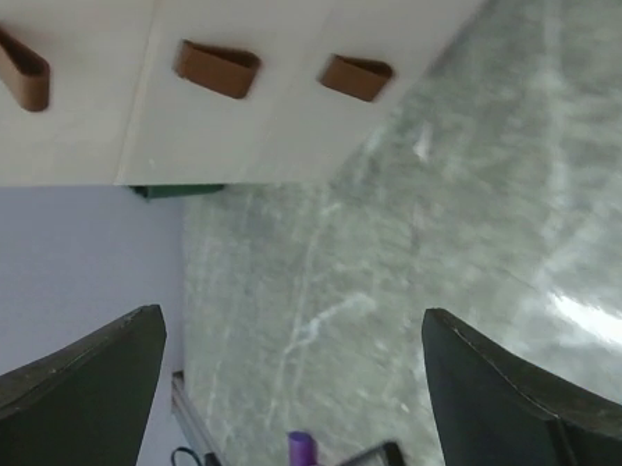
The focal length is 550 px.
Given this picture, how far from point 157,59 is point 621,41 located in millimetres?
192

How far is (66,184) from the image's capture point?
1.044 ft

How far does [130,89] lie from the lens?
0.262 meters

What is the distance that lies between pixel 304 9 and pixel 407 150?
11.5cm

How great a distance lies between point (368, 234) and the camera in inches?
14.51

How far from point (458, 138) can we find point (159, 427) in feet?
2.594

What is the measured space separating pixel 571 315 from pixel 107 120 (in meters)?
0.238

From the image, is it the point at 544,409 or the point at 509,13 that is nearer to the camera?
the point at 544,409

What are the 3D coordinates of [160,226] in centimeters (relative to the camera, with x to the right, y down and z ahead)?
(-22.6, -1.0, 82.2)

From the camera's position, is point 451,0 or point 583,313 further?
point 451,0

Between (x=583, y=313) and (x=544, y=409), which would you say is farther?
(x=583, y=313)

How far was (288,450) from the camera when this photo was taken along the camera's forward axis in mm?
463

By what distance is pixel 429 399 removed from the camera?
1.053ft

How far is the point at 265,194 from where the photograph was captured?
52.0 cm

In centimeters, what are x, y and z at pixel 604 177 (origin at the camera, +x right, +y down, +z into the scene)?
(11.7, -2.2, 21.8)

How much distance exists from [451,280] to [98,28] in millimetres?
211

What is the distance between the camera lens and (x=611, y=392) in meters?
0.219

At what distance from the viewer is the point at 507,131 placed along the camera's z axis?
0.855 feet

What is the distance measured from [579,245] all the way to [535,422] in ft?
0.585

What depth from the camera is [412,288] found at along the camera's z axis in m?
0.330

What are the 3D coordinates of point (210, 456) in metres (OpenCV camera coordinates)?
(-0.132, 0.294, 0.707)

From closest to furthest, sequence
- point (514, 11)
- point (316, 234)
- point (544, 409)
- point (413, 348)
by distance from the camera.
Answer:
1. point (544, 409)
2. point (514, 11)
3. point (413, 348)
4. point (316, 234)

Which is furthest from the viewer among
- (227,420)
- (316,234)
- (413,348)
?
(227,420)
